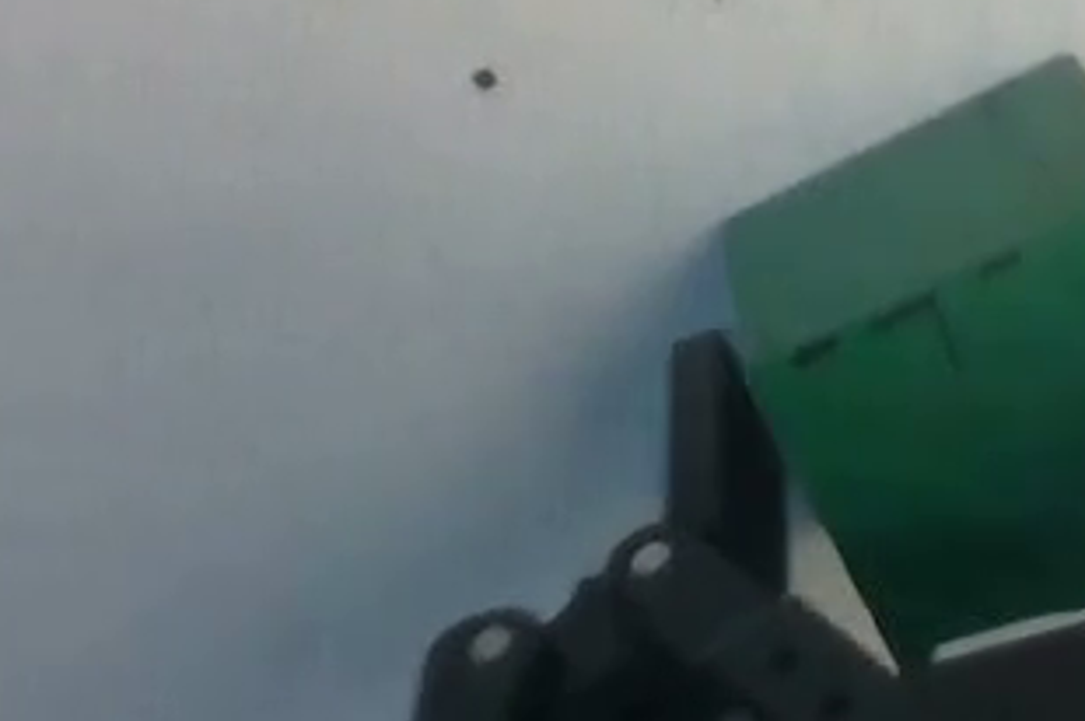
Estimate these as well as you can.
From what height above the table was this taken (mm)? approx. 263 mm
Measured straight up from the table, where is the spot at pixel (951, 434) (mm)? approx. 50 mm
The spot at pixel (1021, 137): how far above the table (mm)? approx. 21 mm
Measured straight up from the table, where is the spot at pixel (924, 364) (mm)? approx. 50 mm
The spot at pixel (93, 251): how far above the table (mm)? approx. 0 mm
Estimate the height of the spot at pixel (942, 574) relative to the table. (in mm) approx. 50 mm
